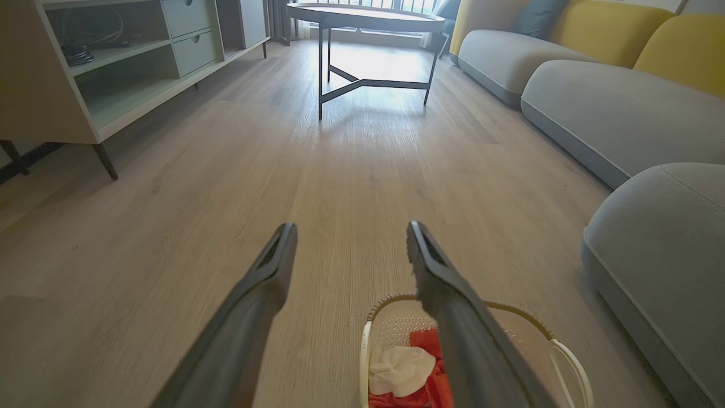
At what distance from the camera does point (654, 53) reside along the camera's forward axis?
1.374m

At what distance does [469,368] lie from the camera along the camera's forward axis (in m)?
0.060

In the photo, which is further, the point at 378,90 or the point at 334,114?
the point at 378,90

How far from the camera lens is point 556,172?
1168 millimetres

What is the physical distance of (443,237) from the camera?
0.805m

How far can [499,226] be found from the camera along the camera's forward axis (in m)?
0.861

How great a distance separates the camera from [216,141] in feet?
3.835

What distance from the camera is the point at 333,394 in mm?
475

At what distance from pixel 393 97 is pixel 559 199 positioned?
1.156m

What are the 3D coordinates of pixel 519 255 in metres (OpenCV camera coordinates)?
(0.441, 0.167, 0.768)

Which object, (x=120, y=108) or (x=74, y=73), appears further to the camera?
(x=120, y=108)

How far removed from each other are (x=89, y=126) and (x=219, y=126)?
0.568 m

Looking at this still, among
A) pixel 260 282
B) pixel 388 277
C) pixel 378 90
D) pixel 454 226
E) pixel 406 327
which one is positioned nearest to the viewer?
pixel 260 282

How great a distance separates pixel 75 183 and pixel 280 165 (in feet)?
2.216

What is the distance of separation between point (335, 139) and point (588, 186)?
1070 millimetres

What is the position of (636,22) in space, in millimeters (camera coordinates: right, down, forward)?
(1576, -988, 1478)

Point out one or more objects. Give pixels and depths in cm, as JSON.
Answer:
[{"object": "round table", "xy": [368, 17], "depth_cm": 115.7}, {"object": "sofa", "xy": [612, 107], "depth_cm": 103.9}]

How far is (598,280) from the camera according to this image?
0.620 m
